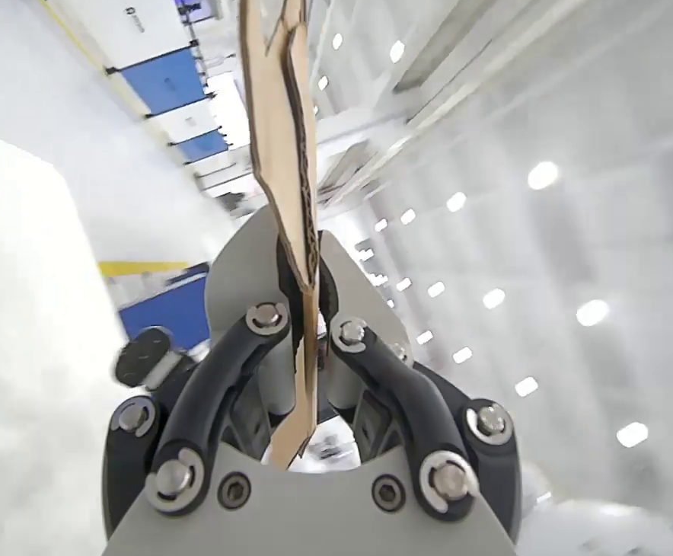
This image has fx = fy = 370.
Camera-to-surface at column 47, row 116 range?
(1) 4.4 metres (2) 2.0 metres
2
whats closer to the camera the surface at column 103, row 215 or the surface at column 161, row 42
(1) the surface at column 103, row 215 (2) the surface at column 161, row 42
1
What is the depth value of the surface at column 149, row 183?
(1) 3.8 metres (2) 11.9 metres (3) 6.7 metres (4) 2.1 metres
1
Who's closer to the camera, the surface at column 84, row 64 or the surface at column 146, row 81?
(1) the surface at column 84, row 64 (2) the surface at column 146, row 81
1
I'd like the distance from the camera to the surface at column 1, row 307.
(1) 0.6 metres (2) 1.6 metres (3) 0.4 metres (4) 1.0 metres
3
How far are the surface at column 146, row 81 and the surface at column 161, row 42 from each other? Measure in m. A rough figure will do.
0.6 metres.
